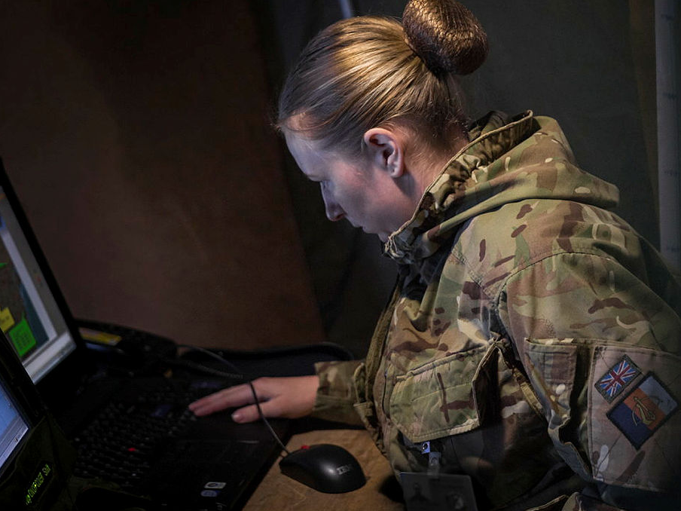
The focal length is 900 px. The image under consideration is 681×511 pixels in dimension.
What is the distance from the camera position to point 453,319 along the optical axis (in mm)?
1153

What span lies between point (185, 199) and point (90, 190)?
21 centimetres

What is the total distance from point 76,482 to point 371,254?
3.28ft

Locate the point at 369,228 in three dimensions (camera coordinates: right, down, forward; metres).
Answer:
(0.04, -0.04, 1.26)

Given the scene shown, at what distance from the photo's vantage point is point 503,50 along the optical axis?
1.57 meters

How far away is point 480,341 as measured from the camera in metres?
1.10

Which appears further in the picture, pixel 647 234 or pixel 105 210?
pixel 105 210

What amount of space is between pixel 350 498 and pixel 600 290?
0.46 meters

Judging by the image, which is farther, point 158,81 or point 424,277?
point 158,81

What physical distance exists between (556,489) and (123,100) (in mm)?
1284

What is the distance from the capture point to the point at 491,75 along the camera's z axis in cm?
159

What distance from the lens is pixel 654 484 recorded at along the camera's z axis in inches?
37.7

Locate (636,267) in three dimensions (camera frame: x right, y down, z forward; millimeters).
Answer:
(342, 13, 1054)

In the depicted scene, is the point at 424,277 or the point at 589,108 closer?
the point at 424,277

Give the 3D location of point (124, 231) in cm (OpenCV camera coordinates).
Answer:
(-50, -6, 207)

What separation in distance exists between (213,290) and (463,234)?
3.65ft

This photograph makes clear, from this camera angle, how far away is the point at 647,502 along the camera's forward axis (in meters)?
0.96

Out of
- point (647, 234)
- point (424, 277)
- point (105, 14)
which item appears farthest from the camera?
point (105, 14)

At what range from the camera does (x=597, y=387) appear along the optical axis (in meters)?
0.97

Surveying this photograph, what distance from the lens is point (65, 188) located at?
78.7 inches

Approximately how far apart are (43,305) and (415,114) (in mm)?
738

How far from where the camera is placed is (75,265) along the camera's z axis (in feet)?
6.83

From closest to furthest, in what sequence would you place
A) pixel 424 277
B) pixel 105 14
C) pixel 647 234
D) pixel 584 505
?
pixel 584 505
pixel 424 277
pixel 647 234
pixel 105 14
